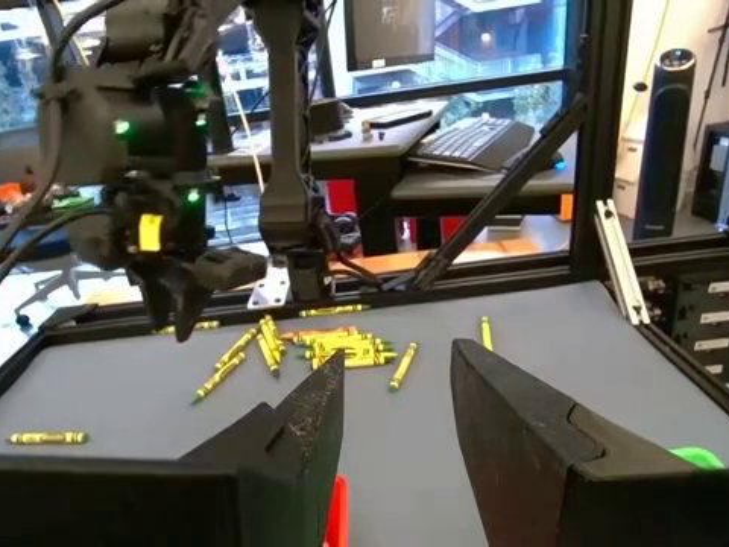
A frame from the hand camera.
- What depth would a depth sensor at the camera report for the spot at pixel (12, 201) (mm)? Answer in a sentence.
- Looking through the camera, the spot at pixel (12, 201) is about 1853 mm away.
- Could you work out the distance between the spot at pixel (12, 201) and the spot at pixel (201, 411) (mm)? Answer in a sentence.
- Taking depth into account, the spot at pixel (12, 201) and the spot at pixel (201, 411) are 1877 mm apart.
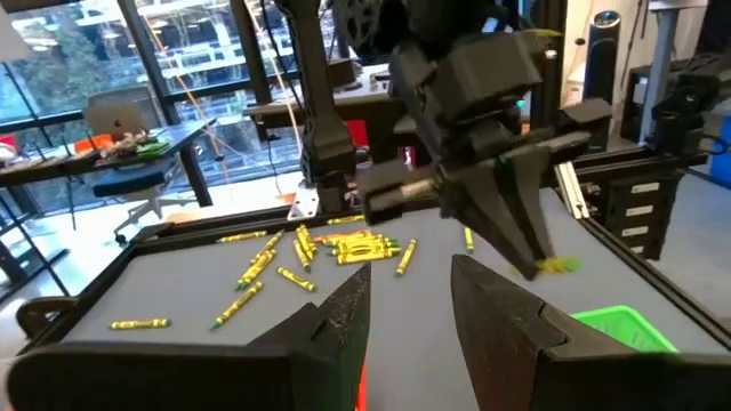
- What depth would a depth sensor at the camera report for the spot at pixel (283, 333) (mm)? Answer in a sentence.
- Looking through the camera, the spot at pixel (283, 333) is about 62 mm away.
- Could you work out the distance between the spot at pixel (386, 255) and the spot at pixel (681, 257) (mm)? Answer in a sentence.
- Taking depth into account, the spot at pixel (386, 255) and the spot at pixel (681, 257) are 1744 mm apart.
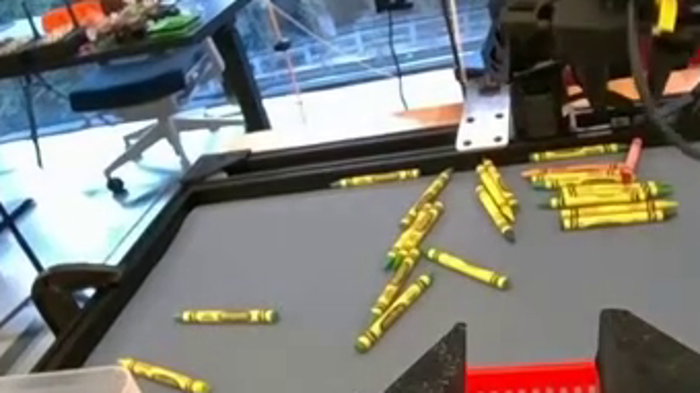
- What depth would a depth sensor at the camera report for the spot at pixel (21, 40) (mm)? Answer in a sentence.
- Looking through the camera, the spot at pixel (21, 40) is about 2110 mm away.
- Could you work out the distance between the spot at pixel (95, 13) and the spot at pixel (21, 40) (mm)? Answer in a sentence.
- Taking depth into account, the spot at pixel (95, 13) and the spot at pixel (21, 40) are 226 mm apart.
